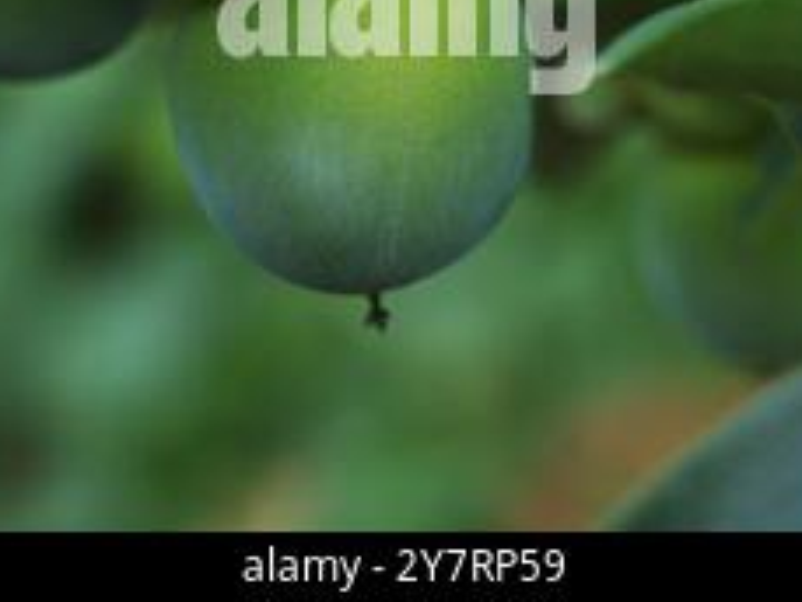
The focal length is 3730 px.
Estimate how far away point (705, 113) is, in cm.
60.1
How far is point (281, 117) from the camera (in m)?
0.436
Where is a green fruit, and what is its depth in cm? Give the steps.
Position in the image: (355, 141)
Opposite edges: (180, 152), (530, 127)
Size in pixels = √((530 − 180)² + (152 − 127)²) = 351 px
Real size ≈ 4.1 cm
Depth = focal length × real size ÷ size in pixels = 3730 × 4.1 ÷ 351 = 43.6 cm
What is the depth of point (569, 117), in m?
0.619
